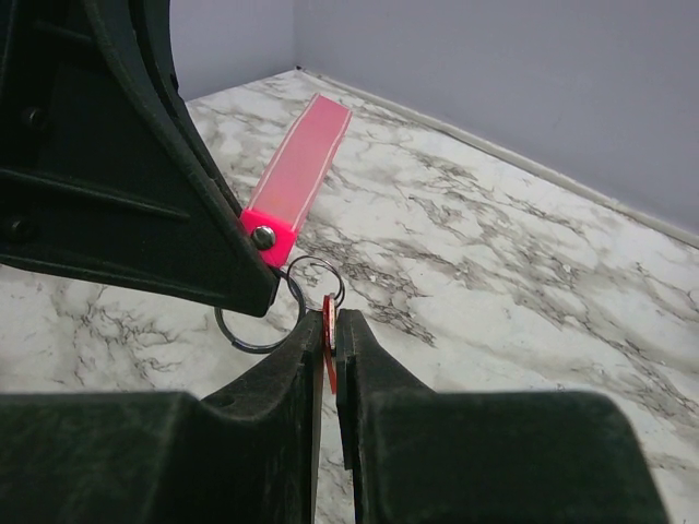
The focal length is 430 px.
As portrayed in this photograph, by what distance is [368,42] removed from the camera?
71.2cm

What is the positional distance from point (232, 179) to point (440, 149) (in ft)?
0.957

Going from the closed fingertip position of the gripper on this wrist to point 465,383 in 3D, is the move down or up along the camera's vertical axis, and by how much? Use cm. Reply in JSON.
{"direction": "down", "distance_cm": 7.6}

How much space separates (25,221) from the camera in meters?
0.119

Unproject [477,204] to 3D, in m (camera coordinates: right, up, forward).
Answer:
(0.152, 0.071, 0.516)

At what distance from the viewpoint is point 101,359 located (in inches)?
13.16

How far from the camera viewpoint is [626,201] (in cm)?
54.8

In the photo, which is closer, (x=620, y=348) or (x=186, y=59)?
(x=620, y=348)

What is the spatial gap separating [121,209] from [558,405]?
0.409ft

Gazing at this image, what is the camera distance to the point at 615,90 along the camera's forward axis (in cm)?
50.0

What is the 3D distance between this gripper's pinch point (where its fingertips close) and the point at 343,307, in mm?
240

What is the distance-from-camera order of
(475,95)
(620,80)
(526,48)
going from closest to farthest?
(620,80) → (526,48) → (475,95)

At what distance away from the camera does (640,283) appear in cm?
43.4

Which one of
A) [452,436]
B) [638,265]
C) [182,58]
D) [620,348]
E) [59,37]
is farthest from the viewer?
[182,58]

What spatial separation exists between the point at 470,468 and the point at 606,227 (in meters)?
0.555

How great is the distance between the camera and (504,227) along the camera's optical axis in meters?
0.486

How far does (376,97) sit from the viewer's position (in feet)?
2.410

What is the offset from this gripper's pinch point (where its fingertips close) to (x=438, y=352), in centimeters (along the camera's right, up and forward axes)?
(7.9, -5.5, 20.9)

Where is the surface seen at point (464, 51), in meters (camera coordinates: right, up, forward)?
(0.161, 0.302, 0.607)

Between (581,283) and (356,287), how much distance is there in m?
0.227

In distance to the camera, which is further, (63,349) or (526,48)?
(526,48)

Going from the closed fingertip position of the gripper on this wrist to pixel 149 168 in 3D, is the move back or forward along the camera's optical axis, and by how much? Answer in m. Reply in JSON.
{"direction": "back", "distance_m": 0.027}

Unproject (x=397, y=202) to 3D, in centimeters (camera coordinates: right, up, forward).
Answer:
(5.4, 7.3, 50.9)

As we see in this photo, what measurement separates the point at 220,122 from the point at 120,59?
556mm

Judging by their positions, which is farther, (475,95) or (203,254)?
(475,95)

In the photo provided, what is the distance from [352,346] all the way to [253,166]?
1.579 ft

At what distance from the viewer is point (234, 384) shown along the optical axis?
0.275 ft
